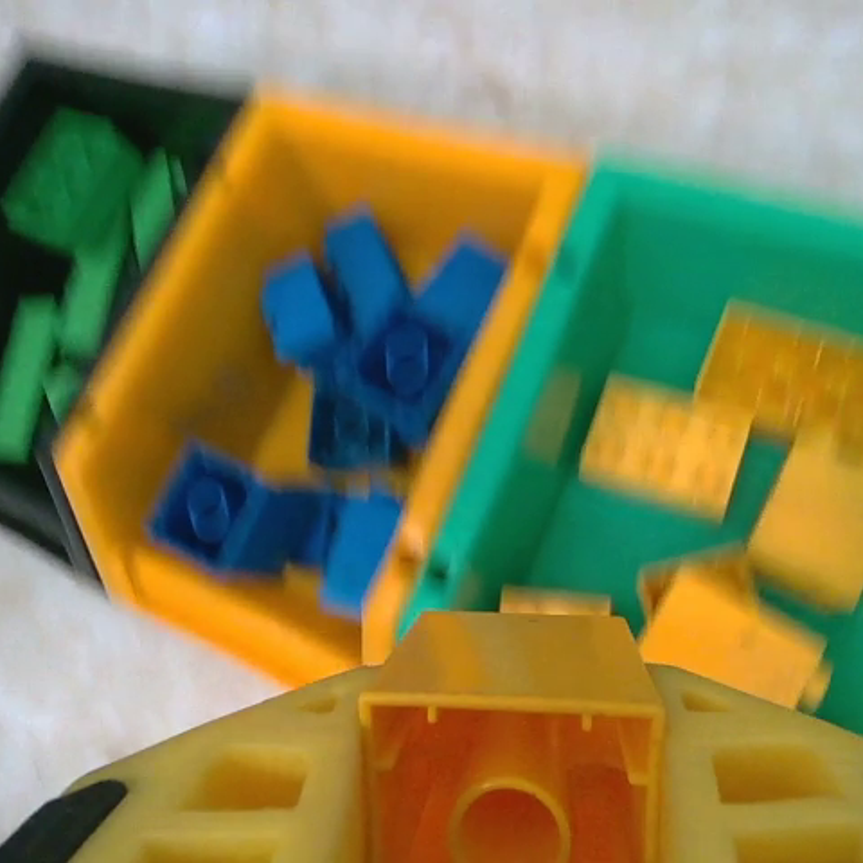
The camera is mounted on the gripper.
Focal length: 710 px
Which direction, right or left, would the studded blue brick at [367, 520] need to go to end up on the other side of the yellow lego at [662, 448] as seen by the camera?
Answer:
Right
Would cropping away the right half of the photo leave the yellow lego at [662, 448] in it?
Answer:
No
